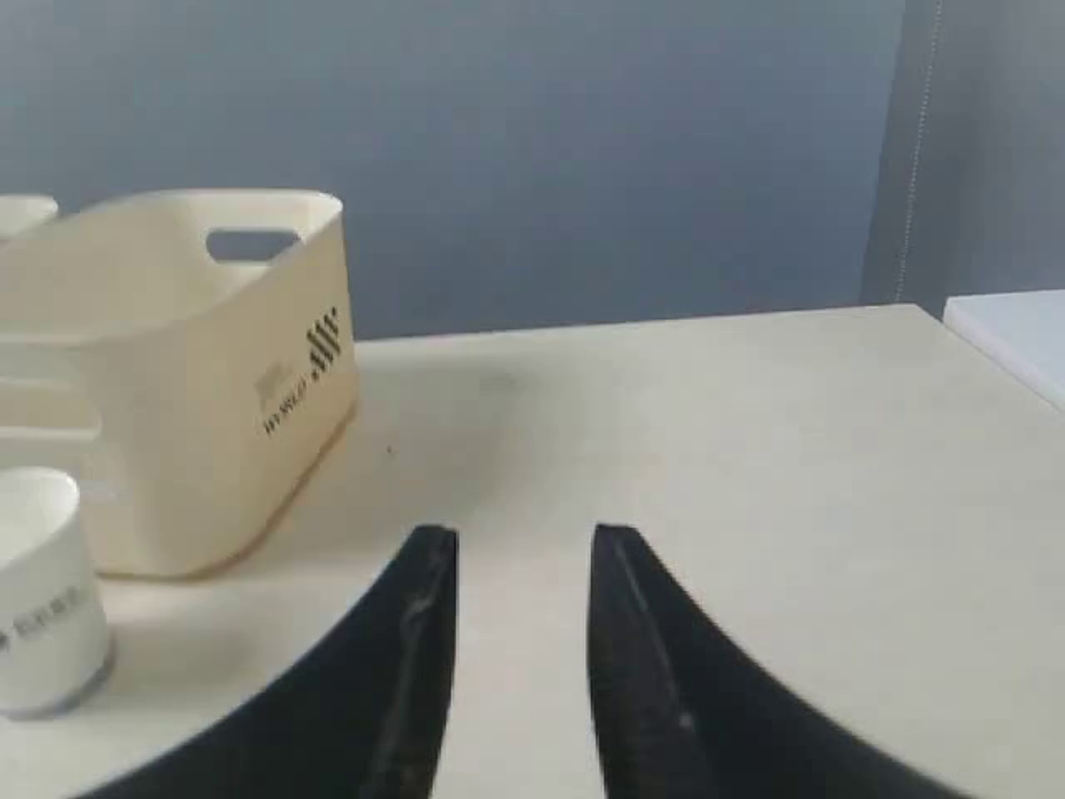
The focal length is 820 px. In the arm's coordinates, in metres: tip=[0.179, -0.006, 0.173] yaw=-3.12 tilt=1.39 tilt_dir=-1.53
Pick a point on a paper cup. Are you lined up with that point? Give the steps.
Paper cup: pixel (49, 590)
Where the gripper would land, going straight down: below the picture
Error right in the picture ≈ -0.208 m
Error up in the picture ≈ 0.162 m
Picture right, in the arm's axes = (cos(yaw), sin(yaw)) = (cos(-3.12), sin(-3.12)) = (-1.000, -0.022)
Picture up, in the arm's axes = (-sin(yaw), cos(yaw)) = (0.022, -1.000)
Move = error right × picture right + error up × picture up = -0.208 × (-1.000, -0.022) + 0.162 × (0.022, -1.000) = (0.212, -0.157) m
Goal = tip + move = (0.179, -0.006) + (0.212, -0.157) = (0.391, -0.163) m
Distance to move = √(0.212² + (-0.157)²) = 0.264 m
Lined up (within 0.02 m)? 0.264 ≥ 0.02, so no
